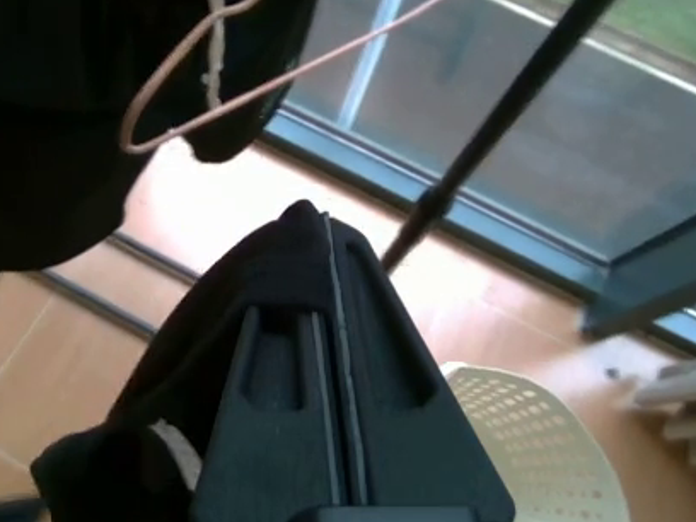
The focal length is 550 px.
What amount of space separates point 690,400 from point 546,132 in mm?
683

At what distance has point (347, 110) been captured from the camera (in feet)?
4.55

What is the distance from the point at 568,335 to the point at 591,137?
492 mm

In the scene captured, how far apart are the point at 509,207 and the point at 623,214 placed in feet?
0.83

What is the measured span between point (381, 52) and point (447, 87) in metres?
0.16

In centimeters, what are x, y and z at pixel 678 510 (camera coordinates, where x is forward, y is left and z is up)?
(136.7, -74.3, -56.9)

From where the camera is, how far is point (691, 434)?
138.4cm

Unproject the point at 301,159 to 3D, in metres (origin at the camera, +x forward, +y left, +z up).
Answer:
(1.420, 0.123, 0.259)

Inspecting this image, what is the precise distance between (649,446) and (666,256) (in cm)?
45.0

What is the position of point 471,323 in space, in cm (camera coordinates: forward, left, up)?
(139.5, -29.2, -15.0)

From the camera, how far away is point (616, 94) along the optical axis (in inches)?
44.67

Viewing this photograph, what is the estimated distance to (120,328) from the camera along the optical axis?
46.23 inches

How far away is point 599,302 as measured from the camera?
148.2cm

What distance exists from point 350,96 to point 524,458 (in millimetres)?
878

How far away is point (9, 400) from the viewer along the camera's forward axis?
1072 mm

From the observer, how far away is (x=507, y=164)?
1.39m

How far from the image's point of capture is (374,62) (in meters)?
1.23

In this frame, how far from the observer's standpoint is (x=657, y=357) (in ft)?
4.91
